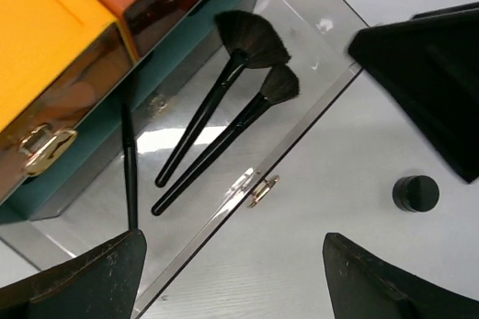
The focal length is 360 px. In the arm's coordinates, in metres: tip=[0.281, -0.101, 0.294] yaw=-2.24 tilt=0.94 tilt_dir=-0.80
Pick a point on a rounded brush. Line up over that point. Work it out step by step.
Rounded brush: pixel (232, 136)
Going straight down, the gripper lands at: (203, 222)
Gap right in the image ≈ 0.022 m
Gap up in the image ≈ 0.084 m
Image right, in the arm's axes = (cos(yaw), sin(yaw)) = (cos(-2.24), sin(-2.24)) = (-0.620, -0.784)
Image up, in the arm's axes = (-sin(yaw), cos(yaw)) = (0.784, -0.620)
Move = gap right × image right + gap up × image up = 0.022 × (-0.620, -0.784) + 0.084 × (0.784, -0.620) = (0.052, -0.069) m
Target = tip + move = (0.281, -0.101) + (0.052, -0.069) = (0.333, -0.170) m
Distance to move = √(0.052² + (-0.069)²) = 0.086 m
Lined up before the move (within 0.02 m)? 0.086 ≥ 0.02, so no
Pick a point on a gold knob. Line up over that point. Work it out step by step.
Gold knob: pixel (266, 189)
Going straight down, the gripper lands at: (203, 222)
Gap right in the image ≈ 0.074 m
Gap up in the image ≈ 0.040 m
Image right, in the arm's axes = (cos(yaw), sin(yaw)) = (cos(-2.24), sin(-2.24)) = (-0.620, -0.784)
Image up, in the arm's axes = (-sin(yaw), cos(yaw)) = (0.784, -0.620)
Move = gap right × image right + gap up × image up = 0.074 × (-0.620, -0.784) + 0.040 × (0.784, -0.620) = (-0.015, -0.083) m
Target = tip + move = (0.281, -0.101) + (-0.015, -0.083) = (0.266, -0.184) m
Distance to move = √((-0.015)² + (-0.083)²) = 0.084 m
Lined up before the move (within 0.02 m)? 0.084 ≥ 0.02, so no
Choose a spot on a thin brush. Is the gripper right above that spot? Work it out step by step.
Thin brush: pixel (131, 168)
Going straight down, the gripper lands at: (203, 222)
Gap right in the image ≈ -0.080 m
Gap up in the image ≈ 0.059 m
Image right, in the arm's axes = (cos(yaw), sin(yaw)) = (cos(-2.24), sin(-2.24)) = (-0.620, -0.784)
Image up, in the arm's axes = (-sin(yaw), cos(yaw)) = (0.784, -0.620)
Move = gap right × image right + gap up × image up = -0.080 × (-0.620, -0.784) + 0.059 × (0.784, -0.620) = (0.096, 0.026) m
Target = tip + move = (0.281, -0.101) + (0.096, 0.026) = (0.377, -0.075) m
Distance to move = √(0.096² + 0.026²) = 0.099 m
Lined up (within 0.02 m)? 0.099 ≥ 0.02, so no
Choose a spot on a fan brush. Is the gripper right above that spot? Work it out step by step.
Fan brush: pixel (232, 57)
Going straight down, the gripper lands at: (203, 222)
Gap right in the image ≈ 0.021 m
Gap up in the image ≈ 0.158 m
Image right, in the arm's axes = (cos(yaw), sin(yaw)) = (cos(-2.24), sin(-2.24)) = (-0.620, -0.784)
Image up, in the arm's axes = (-sin(yaw), cos(yaw)) = (0.784, -0.620)
Move = gap right × image right + gap up × image up = 0.021 × (-0.620, -0.784) + 0.158 × (0.784, -0.620) = (0.111, -0.114) m
Target = tip + move = (0.281, -0.101) + (0.111, -0.114) = (0.392, -0.215) m
Distance to move = √(0.111² + (-0.114)²) = 0.159 m
Lined up (within 0.02 m)? 0.159 ≥ 0.02, so no
